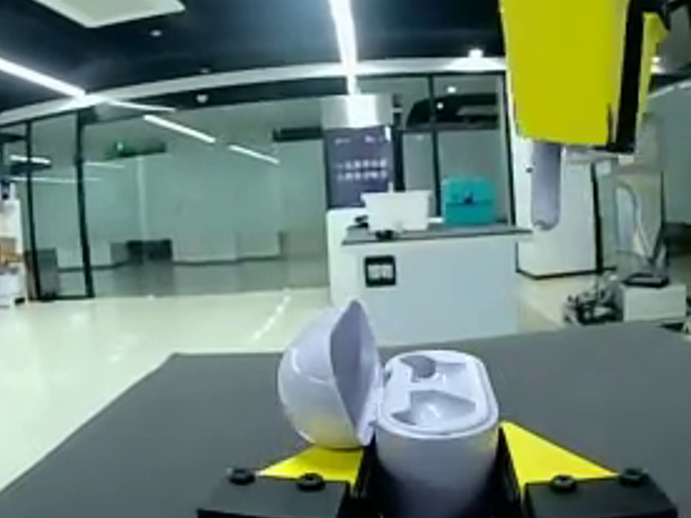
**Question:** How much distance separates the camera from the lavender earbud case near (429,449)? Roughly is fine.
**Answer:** ~0.1 meters

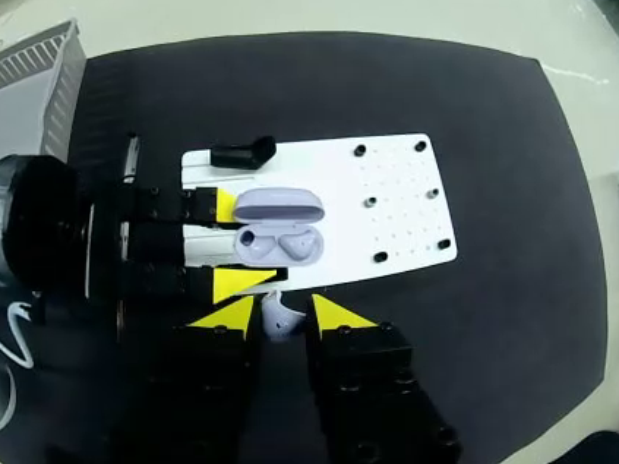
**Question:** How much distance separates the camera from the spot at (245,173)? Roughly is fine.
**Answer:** ~0.3 meters

